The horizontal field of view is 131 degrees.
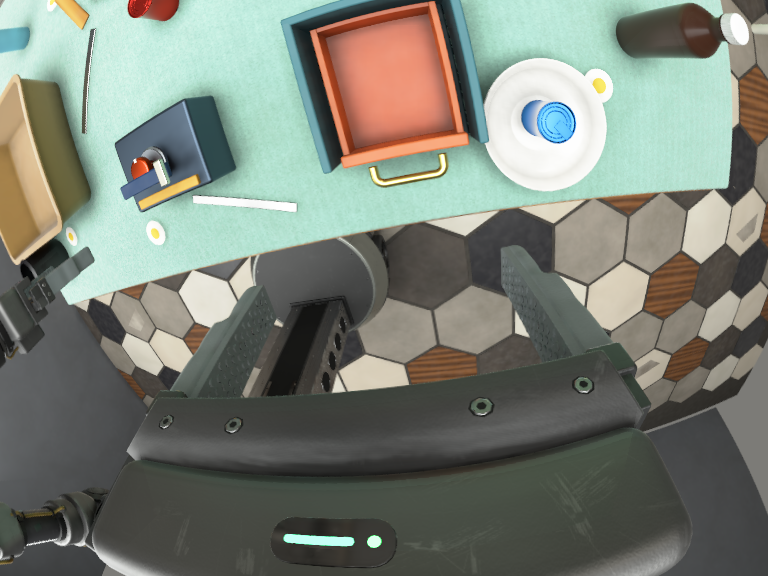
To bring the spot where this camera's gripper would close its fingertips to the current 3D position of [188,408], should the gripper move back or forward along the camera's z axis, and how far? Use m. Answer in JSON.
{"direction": "back", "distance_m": 0.085}

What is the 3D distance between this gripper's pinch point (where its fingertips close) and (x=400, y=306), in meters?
1.383

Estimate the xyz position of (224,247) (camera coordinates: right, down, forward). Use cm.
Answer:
(-28.9, -7.3, 55.8)

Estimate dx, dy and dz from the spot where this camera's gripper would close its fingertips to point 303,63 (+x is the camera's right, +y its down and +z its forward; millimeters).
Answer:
(-93, -262, 172)

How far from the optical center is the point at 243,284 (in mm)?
1548

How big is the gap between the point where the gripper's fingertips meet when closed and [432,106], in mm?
341

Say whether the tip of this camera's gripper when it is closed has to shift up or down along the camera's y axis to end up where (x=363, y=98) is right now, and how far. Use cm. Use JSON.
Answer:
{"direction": "up", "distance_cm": 24.8}

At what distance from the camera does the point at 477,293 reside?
57.35 inches

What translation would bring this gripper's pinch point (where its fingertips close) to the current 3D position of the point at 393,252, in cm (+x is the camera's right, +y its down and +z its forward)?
(4.1, -14.6, 123.5)

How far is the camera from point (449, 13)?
0.966 ft

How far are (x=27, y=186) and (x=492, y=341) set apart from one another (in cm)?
192.5

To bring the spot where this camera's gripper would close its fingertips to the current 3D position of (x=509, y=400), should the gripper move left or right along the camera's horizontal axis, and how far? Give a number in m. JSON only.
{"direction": "right", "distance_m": 0.024}

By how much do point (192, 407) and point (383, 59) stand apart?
43.9cm

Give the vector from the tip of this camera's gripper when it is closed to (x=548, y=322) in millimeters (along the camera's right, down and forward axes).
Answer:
(52, 12, -57)

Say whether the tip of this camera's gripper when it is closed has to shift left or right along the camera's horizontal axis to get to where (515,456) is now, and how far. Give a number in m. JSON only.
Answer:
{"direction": "right", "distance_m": 0.023}

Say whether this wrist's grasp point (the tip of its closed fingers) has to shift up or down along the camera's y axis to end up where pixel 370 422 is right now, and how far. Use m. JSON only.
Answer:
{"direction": "down", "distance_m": 0.026}

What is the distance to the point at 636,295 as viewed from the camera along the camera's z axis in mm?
1373

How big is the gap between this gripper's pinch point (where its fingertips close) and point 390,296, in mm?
1360

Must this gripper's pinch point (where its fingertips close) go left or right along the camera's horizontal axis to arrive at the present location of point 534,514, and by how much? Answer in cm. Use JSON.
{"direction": "right", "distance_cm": 2.2}

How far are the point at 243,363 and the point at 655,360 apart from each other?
234.0 cm
